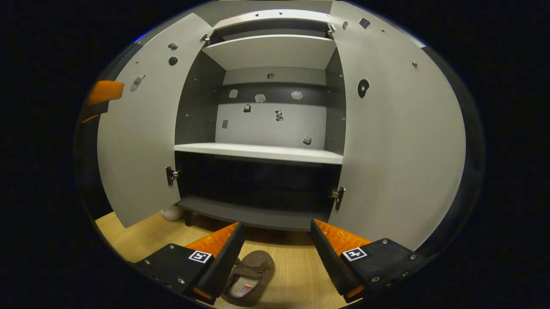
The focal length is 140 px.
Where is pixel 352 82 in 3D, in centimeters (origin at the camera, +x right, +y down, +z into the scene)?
(16.5, -18.6, 21.9)

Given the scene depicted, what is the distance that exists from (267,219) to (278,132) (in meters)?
0.437

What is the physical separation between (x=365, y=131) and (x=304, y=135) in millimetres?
426

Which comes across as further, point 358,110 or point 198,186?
point 198,186

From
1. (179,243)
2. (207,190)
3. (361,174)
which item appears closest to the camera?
(361,174)

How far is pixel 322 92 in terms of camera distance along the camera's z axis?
0.564 m

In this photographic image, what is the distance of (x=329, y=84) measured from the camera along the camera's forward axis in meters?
0.471

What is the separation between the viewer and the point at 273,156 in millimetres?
297

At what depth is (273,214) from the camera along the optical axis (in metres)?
0.359

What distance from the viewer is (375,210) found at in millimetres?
141

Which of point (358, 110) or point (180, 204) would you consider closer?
point (358, 110)

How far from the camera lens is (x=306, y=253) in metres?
0.318

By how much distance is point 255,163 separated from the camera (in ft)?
1.898

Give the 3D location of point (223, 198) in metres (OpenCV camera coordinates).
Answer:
(-0.179, 0.157, 0.421)

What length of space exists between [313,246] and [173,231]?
0.488 meters

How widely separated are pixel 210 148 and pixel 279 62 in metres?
0.515

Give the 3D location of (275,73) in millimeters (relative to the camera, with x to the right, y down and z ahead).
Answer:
(-4, -482, 564)

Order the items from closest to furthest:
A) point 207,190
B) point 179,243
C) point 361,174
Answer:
point 361,174 < point 179,243 < point 207,190

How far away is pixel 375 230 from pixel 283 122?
58.2cm

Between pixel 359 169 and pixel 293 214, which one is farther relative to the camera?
pixel 293 214

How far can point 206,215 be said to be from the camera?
31.6cm

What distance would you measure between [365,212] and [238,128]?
628mm

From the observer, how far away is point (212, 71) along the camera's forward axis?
42.3cm
